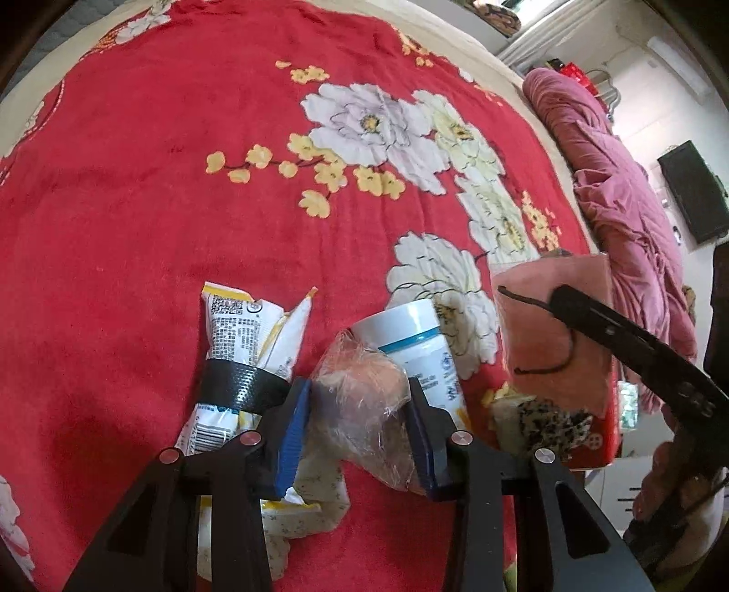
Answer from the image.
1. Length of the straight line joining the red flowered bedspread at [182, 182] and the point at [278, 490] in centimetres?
Best guess: 17.1 centimeters.
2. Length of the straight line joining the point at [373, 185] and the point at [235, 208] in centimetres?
Best guess: 10.8 centimeters.
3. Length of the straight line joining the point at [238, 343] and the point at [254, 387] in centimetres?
Best guess: 2.0 centimeters.
